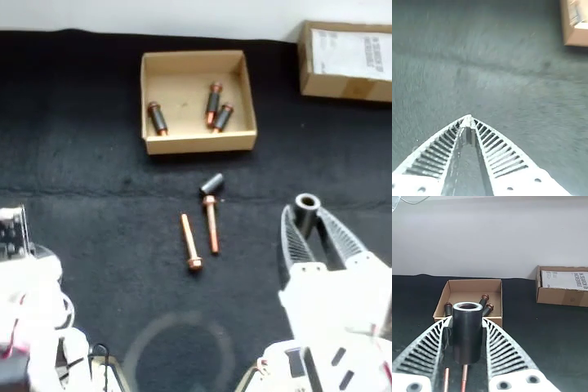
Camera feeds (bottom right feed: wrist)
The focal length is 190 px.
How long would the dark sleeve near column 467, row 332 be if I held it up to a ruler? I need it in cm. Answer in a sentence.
Measured end to end, the dark sleeve near column 467, row 332 is approximately 4.1 cm.
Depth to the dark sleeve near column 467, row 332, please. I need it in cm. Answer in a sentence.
The dark sleeve near column 467, row 332 appears at a camera distance of 11.5 cm.
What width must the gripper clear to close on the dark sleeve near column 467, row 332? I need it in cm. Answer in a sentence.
Side to side, the width of the dark sleeve near column 467, row 332 is about 2.0 cm.
